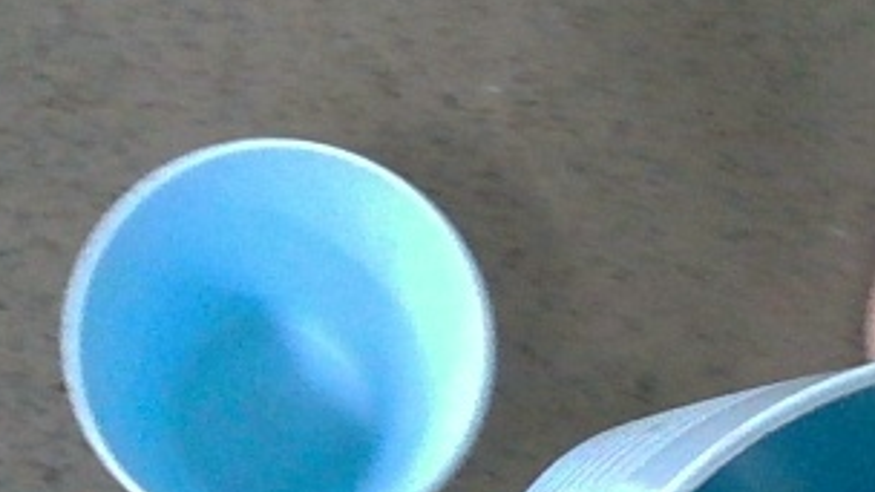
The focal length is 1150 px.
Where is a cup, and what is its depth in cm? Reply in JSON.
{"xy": [277, 312], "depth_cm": 28.6}
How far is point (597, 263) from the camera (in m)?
0.31
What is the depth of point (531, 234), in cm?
30.7
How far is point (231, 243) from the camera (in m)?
0.25
